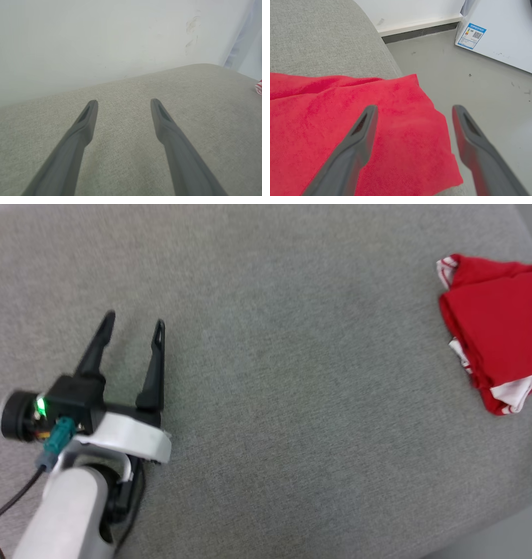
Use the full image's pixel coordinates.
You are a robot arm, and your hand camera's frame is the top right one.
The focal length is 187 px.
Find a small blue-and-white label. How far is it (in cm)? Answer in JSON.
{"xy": [471, 36], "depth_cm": 76.7}
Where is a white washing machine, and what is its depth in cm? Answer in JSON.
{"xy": [513, 51], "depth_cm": 79.3}
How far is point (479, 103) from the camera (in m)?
0.760
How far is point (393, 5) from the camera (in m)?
0.627
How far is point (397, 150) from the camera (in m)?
0.165
